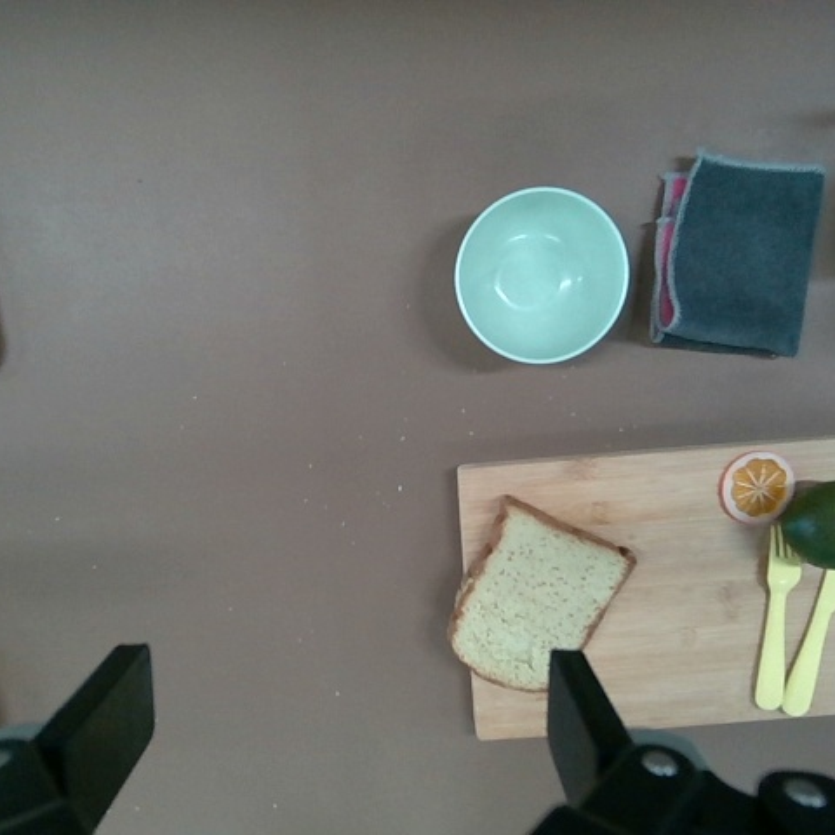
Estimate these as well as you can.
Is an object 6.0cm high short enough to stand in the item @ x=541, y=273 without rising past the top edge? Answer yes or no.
No

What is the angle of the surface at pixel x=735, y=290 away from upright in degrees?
75

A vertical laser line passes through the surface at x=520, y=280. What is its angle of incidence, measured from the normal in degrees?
7

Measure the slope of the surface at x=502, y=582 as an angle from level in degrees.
0

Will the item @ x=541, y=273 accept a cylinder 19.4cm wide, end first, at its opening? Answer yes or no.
No

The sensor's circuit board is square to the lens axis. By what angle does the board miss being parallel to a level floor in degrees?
9

